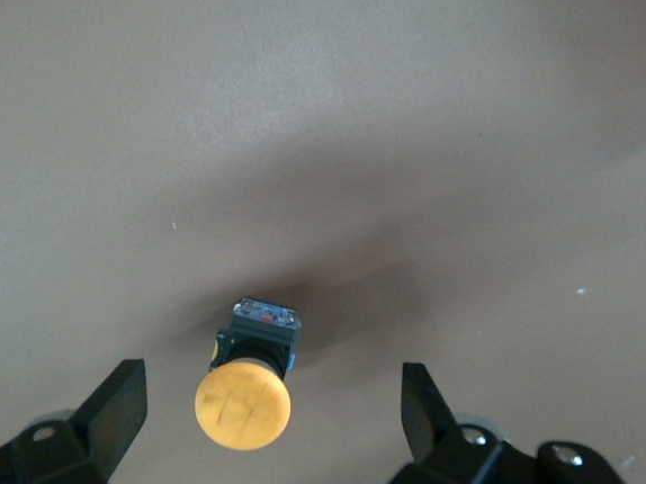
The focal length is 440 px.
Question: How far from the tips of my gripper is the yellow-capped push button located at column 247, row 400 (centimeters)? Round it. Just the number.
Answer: 2

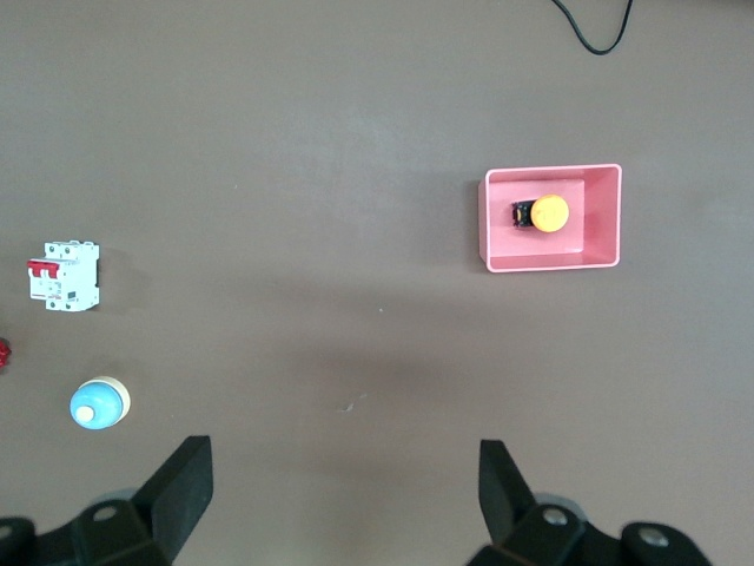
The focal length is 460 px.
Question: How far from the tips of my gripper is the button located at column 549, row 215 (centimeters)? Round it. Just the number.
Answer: 38

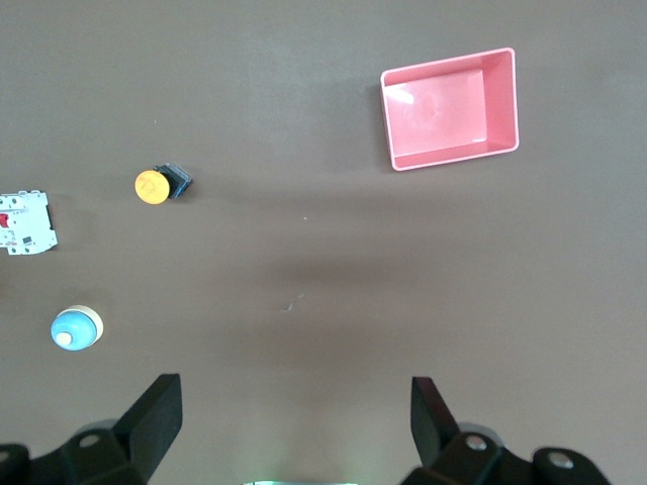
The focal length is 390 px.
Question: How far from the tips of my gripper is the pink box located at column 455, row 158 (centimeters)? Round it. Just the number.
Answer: 37

